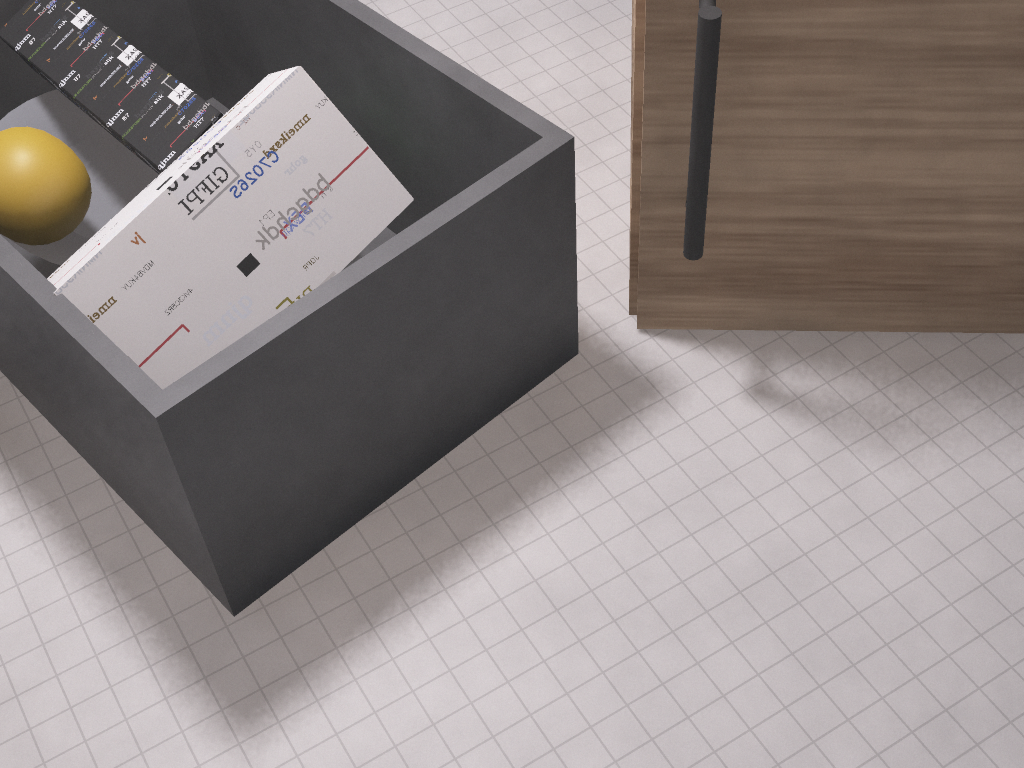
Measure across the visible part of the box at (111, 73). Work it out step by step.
Actual span ≈ 4.7 cm
Edges: (81, 109), (133, 47)
Apparent span = √((133 - 81)² + (109 - 47)²) = 81 px
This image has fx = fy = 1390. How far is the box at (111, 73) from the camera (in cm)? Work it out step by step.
Distance = focal length · actual span / apparent span = 1390 · 4.7 / 81 = 80.7 cm
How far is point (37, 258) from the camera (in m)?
0.920
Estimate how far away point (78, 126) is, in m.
0.857
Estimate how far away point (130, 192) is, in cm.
83.6
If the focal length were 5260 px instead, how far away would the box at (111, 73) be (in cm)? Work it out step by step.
Distance = focal length · actual span / apparent span = 5260 · 4.7 / 81 = 305.2 cm
